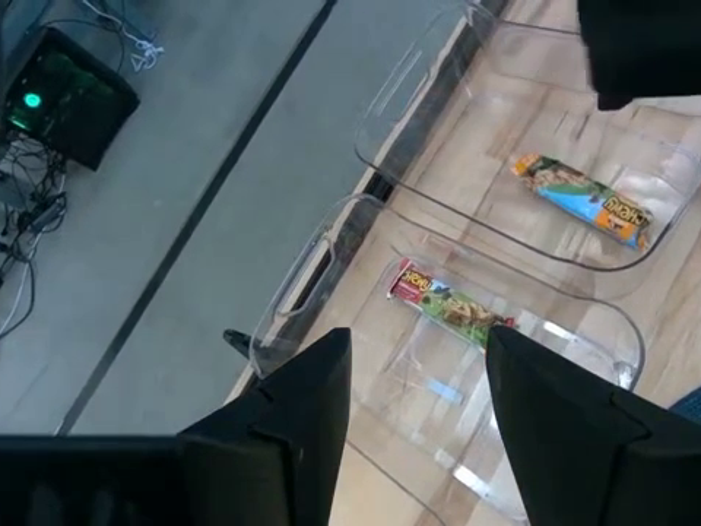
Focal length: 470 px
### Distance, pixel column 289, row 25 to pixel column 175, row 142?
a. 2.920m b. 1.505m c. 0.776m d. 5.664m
c

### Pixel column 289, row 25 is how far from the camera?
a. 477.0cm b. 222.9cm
b

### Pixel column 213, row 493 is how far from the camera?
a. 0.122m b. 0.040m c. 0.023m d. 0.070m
b

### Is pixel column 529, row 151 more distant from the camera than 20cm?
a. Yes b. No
a

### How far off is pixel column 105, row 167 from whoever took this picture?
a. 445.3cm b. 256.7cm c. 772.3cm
b

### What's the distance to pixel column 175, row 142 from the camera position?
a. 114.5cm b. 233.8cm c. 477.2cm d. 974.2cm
b

